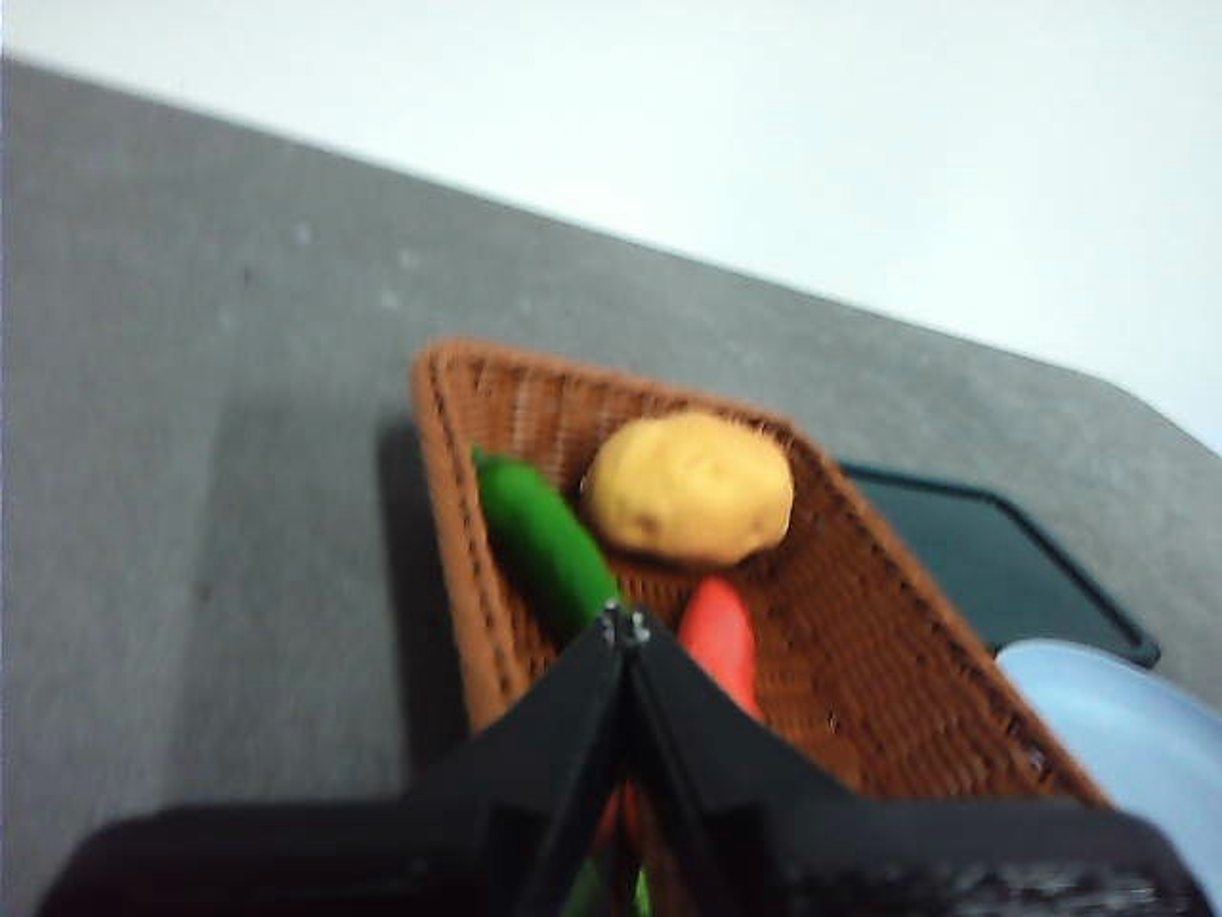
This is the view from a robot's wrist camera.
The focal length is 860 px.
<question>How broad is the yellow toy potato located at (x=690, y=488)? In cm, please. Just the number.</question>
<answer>8</answer>
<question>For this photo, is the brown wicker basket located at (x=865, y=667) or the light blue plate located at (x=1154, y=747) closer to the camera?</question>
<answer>brown wicker basket</answer>
